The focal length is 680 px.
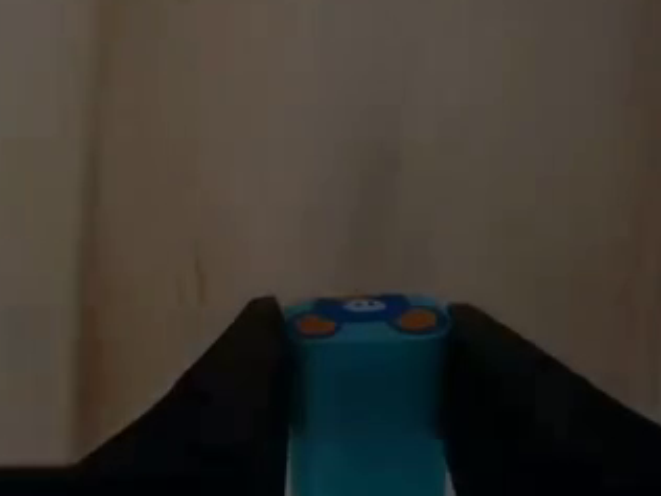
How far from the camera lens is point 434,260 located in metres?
0.154

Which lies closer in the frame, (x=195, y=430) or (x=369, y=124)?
(x=195, y=430)

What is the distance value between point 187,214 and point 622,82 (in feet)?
0.333

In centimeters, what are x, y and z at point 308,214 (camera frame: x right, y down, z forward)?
(-0.5, -0.8, 15.5)

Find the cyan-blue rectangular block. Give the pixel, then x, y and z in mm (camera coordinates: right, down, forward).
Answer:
(362, 446), at (4, 27, 92)

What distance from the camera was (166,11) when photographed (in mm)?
153

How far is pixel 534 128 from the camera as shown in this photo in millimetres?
150

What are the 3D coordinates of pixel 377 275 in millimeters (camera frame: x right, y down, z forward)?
(11, 6, 155)

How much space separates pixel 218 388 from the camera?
0.247ft

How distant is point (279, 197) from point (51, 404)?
0.075 metres

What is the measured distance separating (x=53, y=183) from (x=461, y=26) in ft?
0.333

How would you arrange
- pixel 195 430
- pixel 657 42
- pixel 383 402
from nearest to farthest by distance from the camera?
pixel 195 430 < pixel 383 402 < pixel 657 42

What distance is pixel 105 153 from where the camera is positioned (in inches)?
6.19

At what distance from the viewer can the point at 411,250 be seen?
0.506 feet

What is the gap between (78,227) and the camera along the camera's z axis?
159 mm

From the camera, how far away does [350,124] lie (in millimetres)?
153

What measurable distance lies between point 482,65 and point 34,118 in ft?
0.344

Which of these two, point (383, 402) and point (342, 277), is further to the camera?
point (342, 277)
